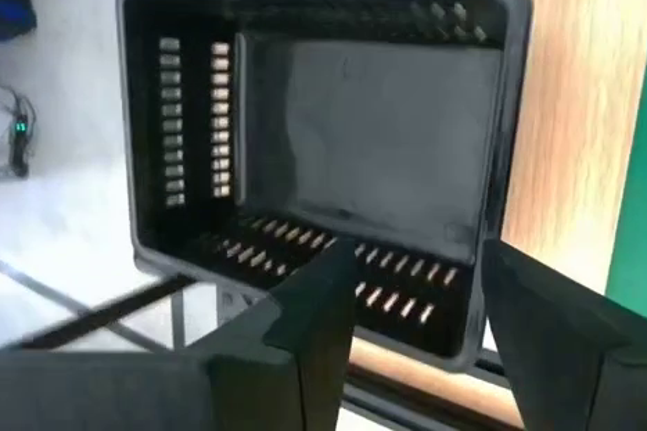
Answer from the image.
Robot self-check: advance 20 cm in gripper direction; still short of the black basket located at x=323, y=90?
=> no
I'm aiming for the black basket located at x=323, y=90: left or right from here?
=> left
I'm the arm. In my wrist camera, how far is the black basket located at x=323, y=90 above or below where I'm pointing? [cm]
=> up 2.6 cm
